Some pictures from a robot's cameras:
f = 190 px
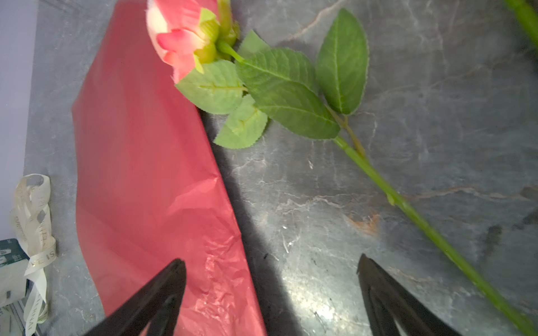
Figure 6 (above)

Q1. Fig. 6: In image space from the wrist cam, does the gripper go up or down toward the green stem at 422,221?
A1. up

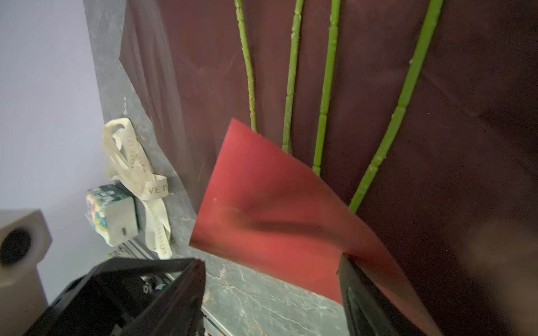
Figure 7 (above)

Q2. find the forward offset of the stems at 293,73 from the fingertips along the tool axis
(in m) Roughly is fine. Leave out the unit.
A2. 0.09

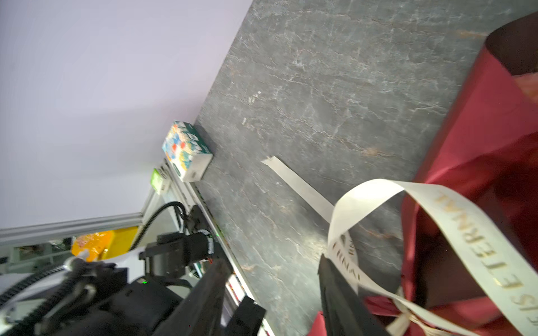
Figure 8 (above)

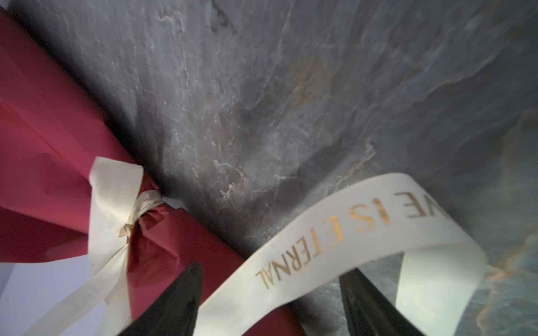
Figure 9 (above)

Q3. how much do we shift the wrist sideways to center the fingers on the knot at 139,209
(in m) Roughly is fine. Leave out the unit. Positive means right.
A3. -0.11

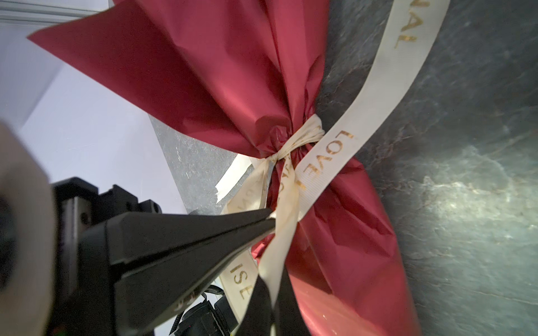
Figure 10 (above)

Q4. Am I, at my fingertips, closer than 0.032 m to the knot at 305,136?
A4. no

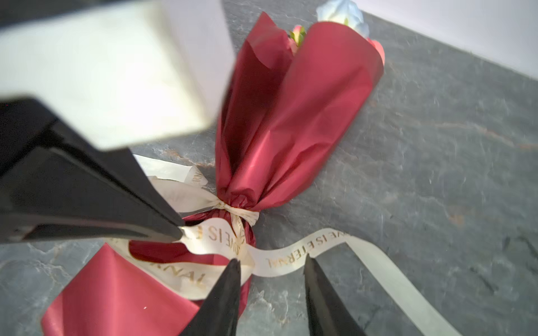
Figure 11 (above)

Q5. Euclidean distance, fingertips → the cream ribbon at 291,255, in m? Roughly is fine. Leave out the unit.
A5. 0.14

